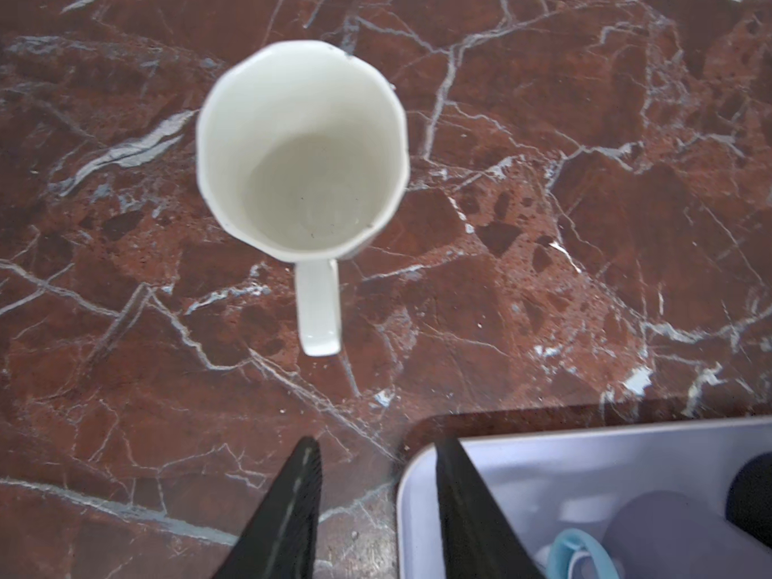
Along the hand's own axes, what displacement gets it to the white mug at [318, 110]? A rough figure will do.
The gripper should go 3 cm left, 5 cm up and 15 cm forward.

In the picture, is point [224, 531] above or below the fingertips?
Point [224, 531] appears below the fingertips in the picture.

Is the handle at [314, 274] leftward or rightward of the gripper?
Easy: left.

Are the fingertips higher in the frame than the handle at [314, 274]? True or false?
False.

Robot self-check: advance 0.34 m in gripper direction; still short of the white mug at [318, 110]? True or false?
false

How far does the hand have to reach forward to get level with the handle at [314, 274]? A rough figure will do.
Around 7 cm to go.

